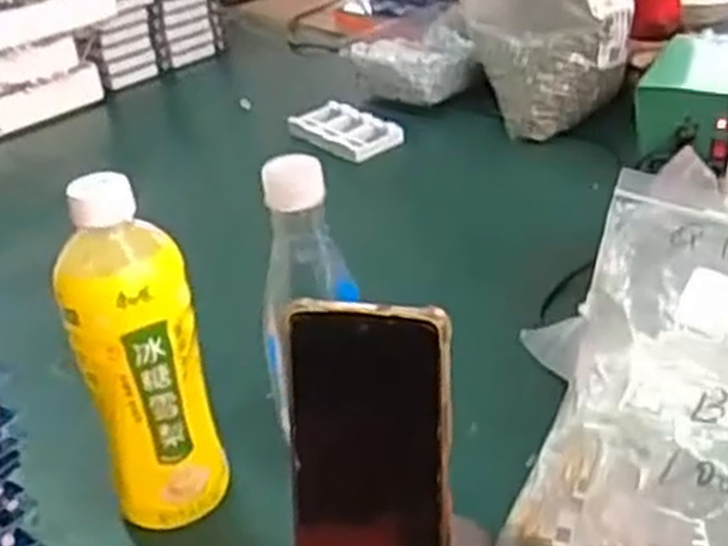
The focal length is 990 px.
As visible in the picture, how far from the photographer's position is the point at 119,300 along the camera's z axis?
0.515 m

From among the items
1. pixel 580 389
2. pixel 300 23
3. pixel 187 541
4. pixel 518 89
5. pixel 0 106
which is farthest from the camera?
pixel 300 23

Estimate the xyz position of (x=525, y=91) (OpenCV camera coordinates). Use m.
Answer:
(0.161, -0.182, 0.980)

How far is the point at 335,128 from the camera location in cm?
105.3

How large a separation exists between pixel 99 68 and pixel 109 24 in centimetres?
5.4

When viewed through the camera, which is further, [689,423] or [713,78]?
[713,78]

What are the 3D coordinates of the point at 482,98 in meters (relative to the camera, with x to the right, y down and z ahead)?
(0.129, -0.189, 1.066)

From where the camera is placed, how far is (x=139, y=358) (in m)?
0.535

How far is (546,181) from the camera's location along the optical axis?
3.266 feet

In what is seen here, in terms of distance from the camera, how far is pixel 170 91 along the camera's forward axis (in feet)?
4.209

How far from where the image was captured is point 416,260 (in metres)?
1.009

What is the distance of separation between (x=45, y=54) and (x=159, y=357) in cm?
70.7

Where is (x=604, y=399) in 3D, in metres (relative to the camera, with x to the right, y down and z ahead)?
(0.130, 0.069, 0.532)

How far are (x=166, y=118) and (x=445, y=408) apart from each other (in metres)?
0.908

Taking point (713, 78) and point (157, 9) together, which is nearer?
point (713, 78)

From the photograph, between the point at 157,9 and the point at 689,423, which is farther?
the point at 157,9

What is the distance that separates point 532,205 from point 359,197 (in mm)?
175

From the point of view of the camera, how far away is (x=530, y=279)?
100.0 cm

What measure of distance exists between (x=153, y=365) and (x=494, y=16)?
66.7 centimetres

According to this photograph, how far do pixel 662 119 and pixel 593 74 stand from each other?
127 millimetres

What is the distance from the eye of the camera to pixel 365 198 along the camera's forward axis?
1.005 meters

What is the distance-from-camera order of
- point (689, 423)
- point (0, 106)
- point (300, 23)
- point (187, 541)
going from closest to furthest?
point (689, 423) < point (187, 541) < point (0, 106) < point (300, 23)

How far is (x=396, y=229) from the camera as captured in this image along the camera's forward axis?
3.306ft
